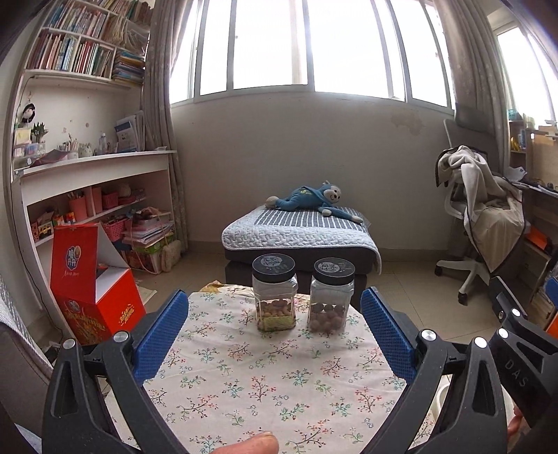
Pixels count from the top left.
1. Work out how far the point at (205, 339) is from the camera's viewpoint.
43.2 cm
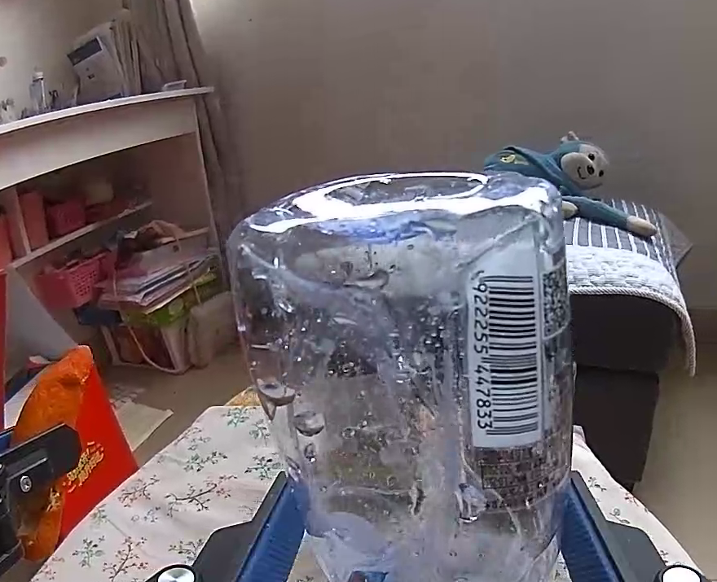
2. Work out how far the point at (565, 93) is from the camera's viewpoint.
102.3 cm
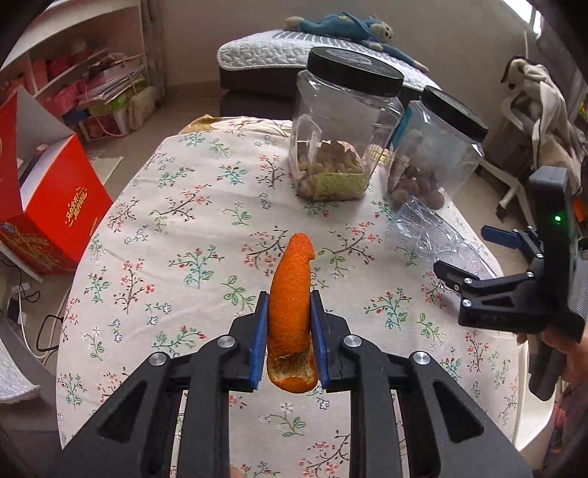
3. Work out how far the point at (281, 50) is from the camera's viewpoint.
35.1 cm
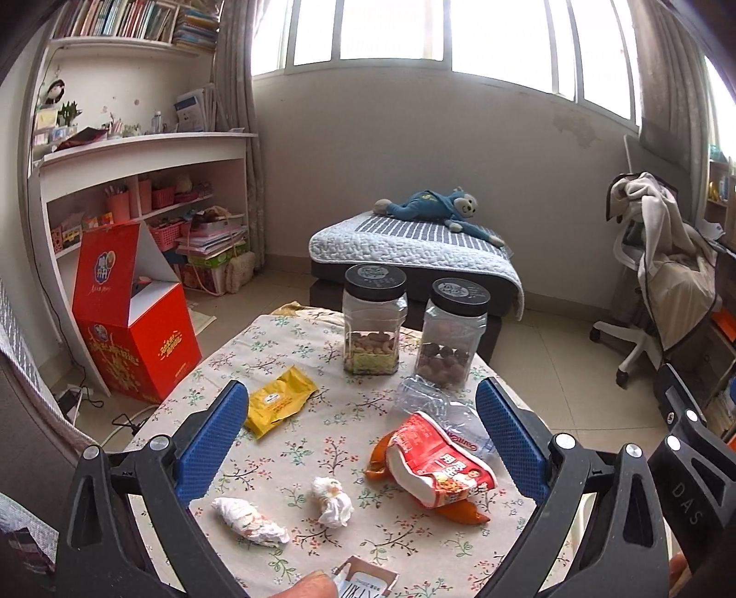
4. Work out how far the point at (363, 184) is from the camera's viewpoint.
119.2 cm
